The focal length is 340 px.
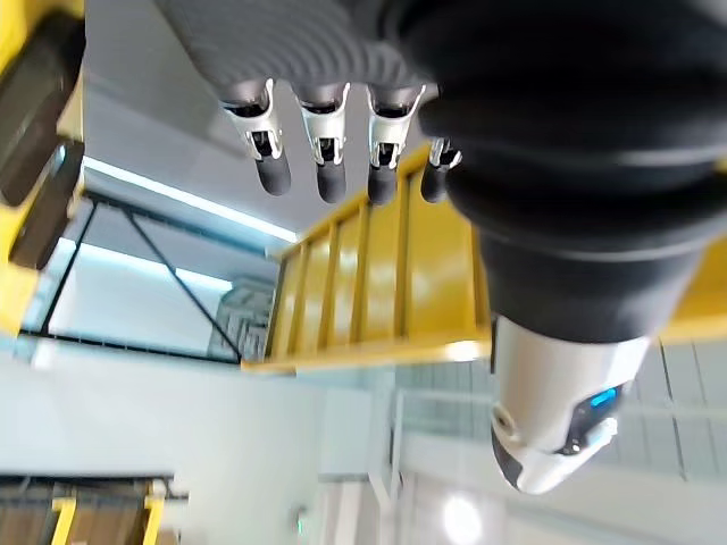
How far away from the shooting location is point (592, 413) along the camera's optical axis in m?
0.125

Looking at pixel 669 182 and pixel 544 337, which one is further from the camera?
pixel 544 337

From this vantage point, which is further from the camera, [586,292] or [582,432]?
[582,432]

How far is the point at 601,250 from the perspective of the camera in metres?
0.058

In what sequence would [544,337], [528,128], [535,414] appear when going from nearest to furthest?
[528,128] → [544,337] → [535,414]

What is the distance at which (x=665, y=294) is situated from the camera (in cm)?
6.5

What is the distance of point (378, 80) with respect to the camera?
0.080 metres

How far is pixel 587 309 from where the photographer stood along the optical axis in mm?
70

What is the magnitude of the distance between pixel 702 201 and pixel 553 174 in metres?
0.025

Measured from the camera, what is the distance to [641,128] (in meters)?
0.048

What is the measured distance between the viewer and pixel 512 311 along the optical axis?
80mm

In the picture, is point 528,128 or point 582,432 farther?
point 582,432

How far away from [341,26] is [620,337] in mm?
85

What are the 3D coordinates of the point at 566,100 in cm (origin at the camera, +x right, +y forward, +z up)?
(2.8, 5.0, 2.6)

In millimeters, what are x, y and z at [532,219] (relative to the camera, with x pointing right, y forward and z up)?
(28, 61, 11)

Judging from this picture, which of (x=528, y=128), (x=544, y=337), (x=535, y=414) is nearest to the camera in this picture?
(x=528, y=128)

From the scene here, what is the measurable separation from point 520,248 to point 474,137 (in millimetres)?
23

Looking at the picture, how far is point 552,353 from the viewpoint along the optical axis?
0.088 metres

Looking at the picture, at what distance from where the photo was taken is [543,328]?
0.257ft

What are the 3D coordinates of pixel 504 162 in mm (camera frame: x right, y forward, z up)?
(24, 63, 22)

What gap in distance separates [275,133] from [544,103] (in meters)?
0.139
